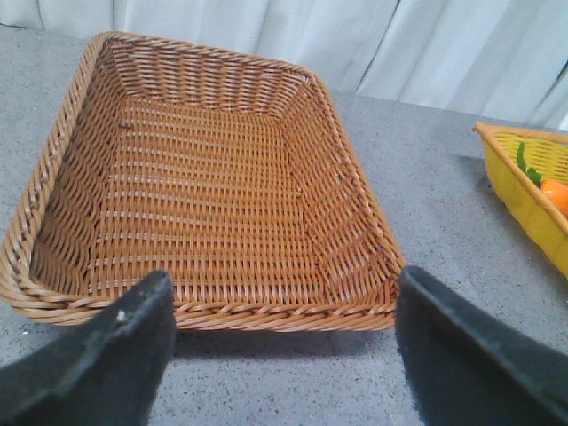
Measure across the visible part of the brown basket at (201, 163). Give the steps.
Physical size: about 24.2 cm
Edge pixels: (32, 175), (370, 190)
Size in pixels = sqrt((370 - 32)^2 + (190 - 175)^2) = 338 px
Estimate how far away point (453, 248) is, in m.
0.444
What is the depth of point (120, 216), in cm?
33.5
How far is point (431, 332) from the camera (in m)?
0.092
